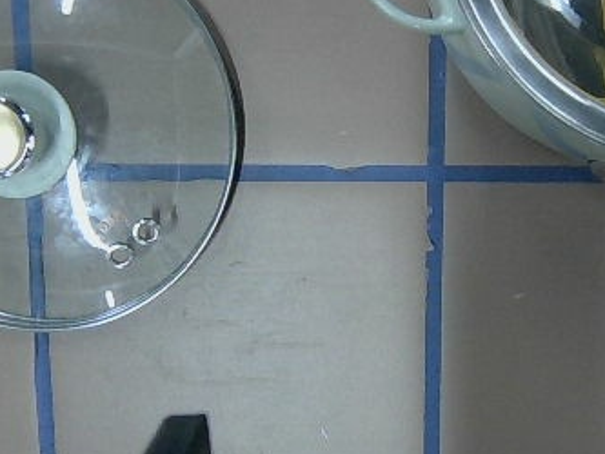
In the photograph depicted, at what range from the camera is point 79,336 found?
51.3 centimetres

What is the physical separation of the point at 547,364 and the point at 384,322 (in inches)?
3.85

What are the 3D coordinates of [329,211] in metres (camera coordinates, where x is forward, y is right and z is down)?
(0.483, 0.016, -0.009)

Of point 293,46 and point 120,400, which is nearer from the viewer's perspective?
point 293,46

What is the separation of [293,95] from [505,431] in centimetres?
22.9

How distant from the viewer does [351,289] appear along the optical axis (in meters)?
0.487

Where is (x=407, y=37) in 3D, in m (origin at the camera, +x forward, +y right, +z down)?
(0.466, 0.058, -0.105)

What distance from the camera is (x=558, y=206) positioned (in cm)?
46.8

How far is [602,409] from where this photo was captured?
480 millimetres

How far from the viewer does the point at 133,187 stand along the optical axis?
49.5 centimetres

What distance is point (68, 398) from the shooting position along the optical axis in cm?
51.8

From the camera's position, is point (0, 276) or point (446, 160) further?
point (0, 276)

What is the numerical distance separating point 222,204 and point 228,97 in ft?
0.196

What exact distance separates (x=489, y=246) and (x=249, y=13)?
18.6cm

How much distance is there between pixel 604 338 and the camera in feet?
1.558

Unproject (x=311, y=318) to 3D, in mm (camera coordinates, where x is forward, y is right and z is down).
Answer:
(492, 6, 53)

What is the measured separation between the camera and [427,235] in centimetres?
47.8

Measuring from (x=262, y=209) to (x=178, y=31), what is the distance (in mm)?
108

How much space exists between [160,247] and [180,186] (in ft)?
0.123

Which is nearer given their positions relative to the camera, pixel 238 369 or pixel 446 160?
pixel 446 160

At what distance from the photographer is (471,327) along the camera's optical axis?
1.580 feet
